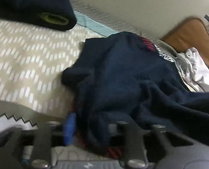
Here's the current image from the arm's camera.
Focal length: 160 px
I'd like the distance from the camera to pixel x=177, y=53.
Approx. 0.629 m.
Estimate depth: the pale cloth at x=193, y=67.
Approx. 0.567 m.
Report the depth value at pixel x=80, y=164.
Approx. 0.062 m.
